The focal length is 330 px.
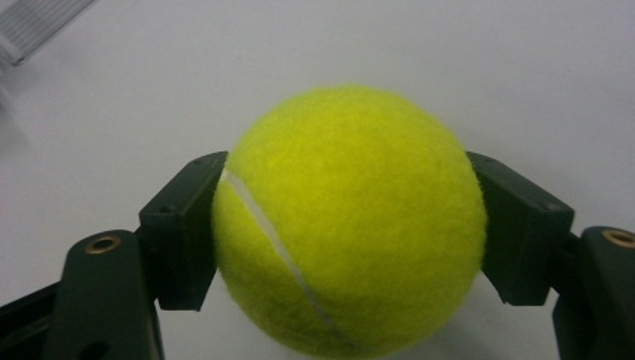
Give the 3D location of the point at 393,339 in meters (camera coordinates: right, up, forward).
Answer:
(0.016, -0.034, 0.070)

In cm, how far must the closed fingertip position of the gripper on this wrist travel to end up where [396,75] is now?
10.1

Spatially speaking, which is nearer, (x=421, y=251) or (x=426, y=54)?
(x=421, y=251)

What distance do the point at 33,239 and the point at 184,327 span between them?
123 mm

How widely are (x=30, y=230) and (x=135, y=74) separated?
12.3cm

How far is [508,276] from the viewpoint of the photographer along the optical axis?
0.076 meters

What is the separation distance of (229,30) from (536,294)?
23.6 cm

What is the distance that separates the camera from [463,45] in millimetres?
179

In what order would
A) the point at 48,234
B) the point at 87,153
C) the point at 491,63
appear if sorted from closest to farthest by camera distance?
the point at 491,63 → the point at 48,234 → the point at 87,153

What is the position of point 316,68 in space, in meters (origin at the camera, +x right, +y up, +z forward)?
(0.000, 0.068, 0.198)

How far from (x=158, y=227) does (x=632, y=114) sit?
19.0 centimetres

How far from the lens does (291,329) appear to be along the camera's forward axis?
0.231ft

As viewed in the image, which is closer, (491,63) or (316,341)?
(316,341)

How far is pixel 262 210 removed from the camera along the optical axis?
0.222ft

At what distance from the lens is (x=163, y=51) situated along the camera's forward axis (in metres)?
0.241

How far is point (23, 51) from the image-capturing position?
0.284 m

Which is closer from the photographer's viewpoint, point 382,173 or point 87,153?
point 382,173

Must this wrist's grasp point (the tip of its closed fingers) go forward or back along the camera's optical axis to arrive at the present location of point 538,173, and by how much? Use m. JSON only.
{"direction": "forward", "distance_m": 0.029}

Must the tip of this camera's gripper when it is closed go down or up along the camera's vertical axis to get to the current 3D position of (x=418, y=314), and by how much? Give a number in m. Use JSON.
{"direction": "down", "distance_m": 0.022}

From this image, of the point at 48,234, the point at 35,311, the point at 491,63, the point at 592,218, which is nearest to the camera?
the point at 35,311

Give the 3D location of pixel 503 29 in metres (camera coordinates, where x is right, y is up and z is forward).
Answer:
(0.102, 0.082, 0.176)

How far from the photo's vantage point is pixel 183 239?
0.229 feet

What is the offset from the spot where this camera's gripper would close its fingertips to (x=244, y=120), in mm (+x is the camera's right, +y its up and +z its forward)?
(-52, 42, 82)

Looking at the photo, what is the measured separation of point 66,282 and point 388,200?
0.062m

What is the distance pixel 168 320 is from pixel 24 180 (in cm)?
15.8

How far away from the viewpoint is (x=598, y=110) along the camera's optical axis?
146 mm

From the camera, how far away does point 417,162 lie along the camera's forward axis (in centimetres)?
6.9
